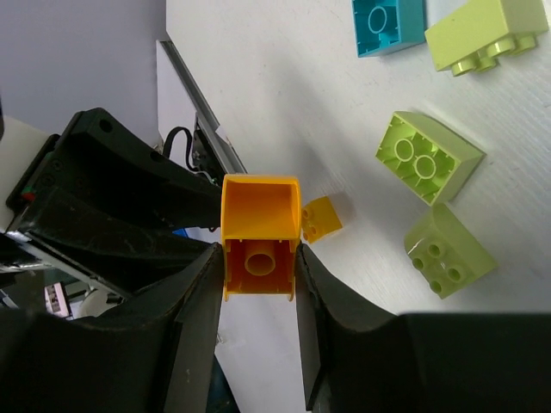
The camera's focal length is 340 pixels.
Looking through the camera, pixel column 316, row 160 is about 0.30 metres away.
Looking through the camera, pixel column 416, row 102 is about 0.20 metres away.
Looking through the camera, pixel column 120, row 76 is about 0.63 metres away.
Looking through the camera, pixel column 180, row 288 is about 0.09 metres away.
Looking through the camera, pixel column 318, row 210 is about 0.29 metres away.
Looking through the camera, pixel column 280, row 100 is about 0.32 metres away.
